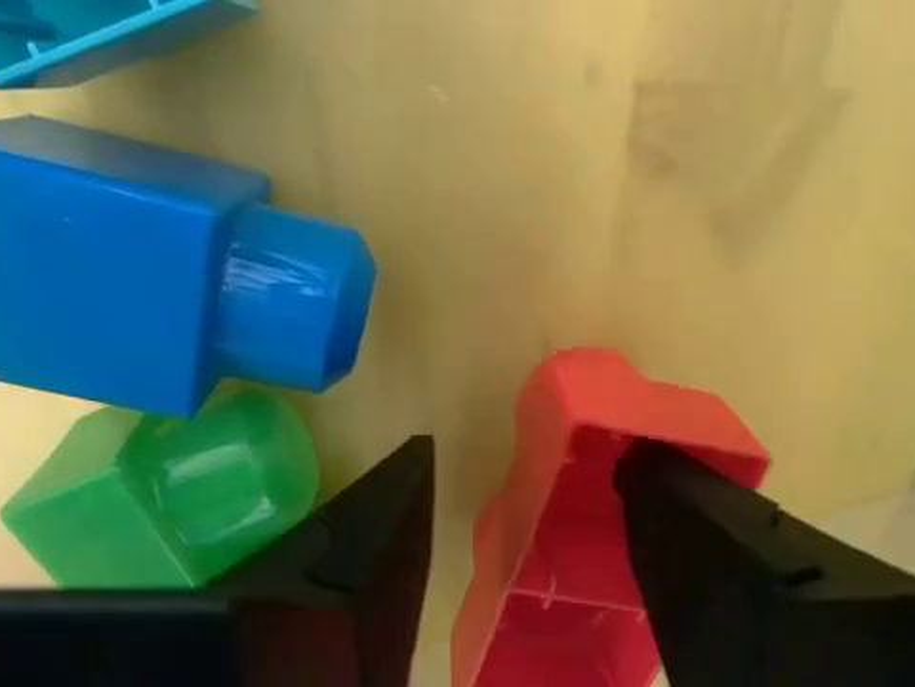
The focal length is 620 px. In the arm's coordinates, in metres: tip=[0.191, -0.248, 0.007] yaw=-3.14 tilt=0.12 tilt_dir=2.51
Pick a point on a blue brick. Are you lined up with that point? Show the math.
Blue brick: pixel (65, 249)
Going straight down, the gripper lands at: (527, 457)
Gap right in the image ≈ -0.061 m
Gap up in the image ≈ 0.043 m
Image right, in the arm's axes = (cos(yaw), sin(yaw)) = (cos(-3.14), sin(-3.14)) = (-1.000, -0.002)
Image up, in the arm's axes = (-sin(yaw), cos(yaw)) = (0.002, -1.000)
Move = gap right × image right + gap up × image up = -0.061 × (-1.000, -0.002) + 0.043 × (0.002, -1.000) = (0.061, -0.043) m
Target = tip + move = (0.191, -0.248) + (0.061, -0.043) = (0.252, -0.291) m
Distance to move = √(0.061² + (-0.043)²) = 0.075 m
Lined up (within 0.02 m)? 0.075 ≥ 0.02, so no
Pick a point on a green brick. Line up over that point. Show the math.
Green brick: pixel (170, 497)
Going straight down, the gripper lands at: (527, 457)
Gap right in the image ≈ -0.058 m
Gap up in the image ≈ 0.003 m
Image right, in the arm's axes = (cos(yaw), sin(yaw)) = (cos(-3.14), sin(-3.14)) = (-1.000, -0.002)
Image up, in the arm's axes = (-sin(yaw), cos(yaw)) = (0.002, -1.000)
Move = gap right × image right + gap up × image up = -0.058 × (-1.000, -0.002) + 0.003 × (0.002, -1.000) = (0.058, -0.003) m
Target = tip + move = (0.191, -0.248) + (0.058, -0.003) = (0.249, -0.251) m
Distance to move = √(0.058² + (-0.003)²) = 0.058 m
Already lined up (within 0.02 m)? 0.058 ≥ 0.02, so no
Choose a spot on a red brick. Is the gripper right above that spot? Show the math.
Red brick: pixel (589, 458)
Going straight down, the gripper lands at: (527, 457)
Gap right in the image ≈ 0.009 m
Gap up in the image ≈ 0.005 m
Image right, in the arm's axes = (cos(yaw), sin(yaw)) = (cos(-3.14), sin(-3.14)) = (-1.000, -0.002)
Image up, in the arm's axes = (-sin(yaw), cos(yaw)) = (0.002, -1.000)
Move = gap right × image right + gap up × image up = 0.009 × (-1.000, -0.002) + 0.005 × (0.002, -1.000) = (-0.009, -0.005) m
Target = tip + move = (0.191, -0.248) + (-0.009, -0.005) = (0.182, -0.253) m
Distance to move = √((-0.009)² + (-0.005)²) = 0.010 m
Lined up (within 0.02 m)? 0.010 < 0.02, so yes
